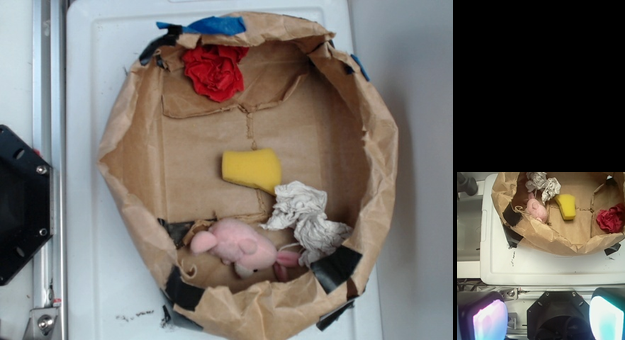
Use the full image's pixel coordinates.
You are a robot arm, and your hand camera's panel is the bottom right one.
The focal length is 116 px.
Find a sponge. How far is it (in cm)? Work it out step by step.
Pixel: (566, 206)
Edge pixels: (564, 193), (565, 219)
Span in pixels = √((565 - 564)² + (219 - 193)²) = 26 px
Physical span ≈ 5.6 cm
Depth = focal length × physical span / span in pixels = 116 × 5.6 / 26 = 25.0 cm
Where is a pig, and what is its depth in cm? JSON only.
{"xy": [535, 208], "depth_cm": 22.8}
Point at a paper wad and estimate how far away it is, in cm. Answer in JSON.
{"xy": [542, 184], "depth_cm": 23.2}
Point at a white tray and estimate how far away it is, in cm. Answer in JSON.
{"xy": [559, 266], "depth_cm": 26.9}
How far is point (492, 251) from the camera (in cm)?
27.5
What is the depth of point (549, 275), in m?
0.266
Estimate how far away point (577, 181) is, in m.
0.272
